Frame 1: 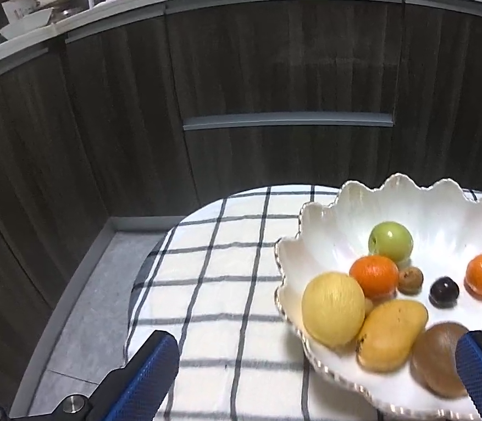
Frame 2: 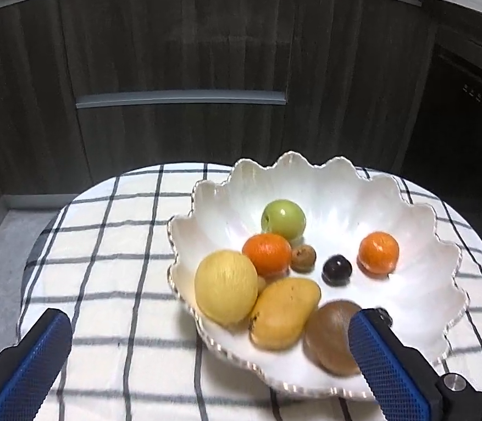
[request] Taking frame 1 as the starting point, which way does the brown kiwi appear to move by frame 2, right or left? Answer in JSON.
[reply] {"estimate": "left"}
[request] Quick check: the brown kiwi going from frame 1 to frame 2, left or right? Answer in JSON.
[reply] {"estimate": "left"}
